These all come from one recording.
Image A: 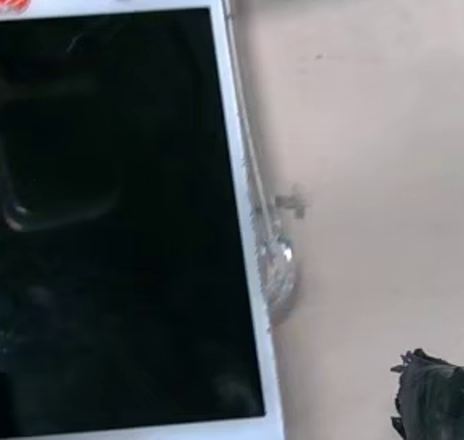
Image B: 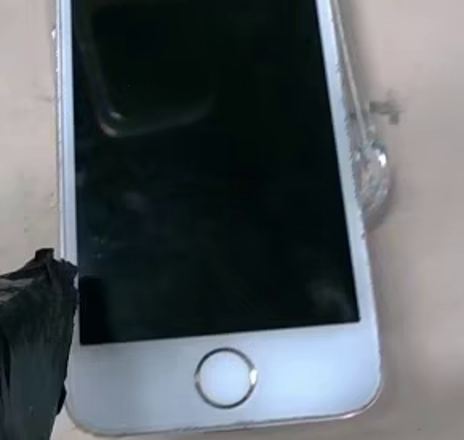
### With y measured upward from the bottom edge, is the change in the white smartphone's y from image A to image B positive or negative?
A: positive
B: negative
A

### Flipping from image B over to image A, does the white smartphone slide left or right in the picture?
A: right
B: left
B

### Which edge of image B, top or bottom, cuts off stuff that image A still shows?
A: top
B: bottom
A

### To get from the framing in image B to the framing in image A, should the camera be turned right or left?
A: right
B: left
A

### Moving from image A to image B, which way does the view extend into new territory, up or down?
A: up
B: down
B

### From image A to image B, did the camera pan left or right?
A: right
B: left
B

